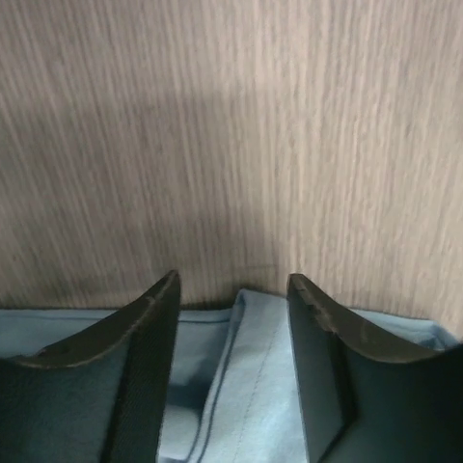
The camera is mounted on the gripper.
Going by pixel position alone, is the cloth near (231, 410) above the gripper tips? No.
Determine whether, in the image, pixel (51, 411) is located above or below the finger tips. Below.
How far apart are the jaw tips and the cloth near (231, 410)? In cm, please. 6.4 centimetres.
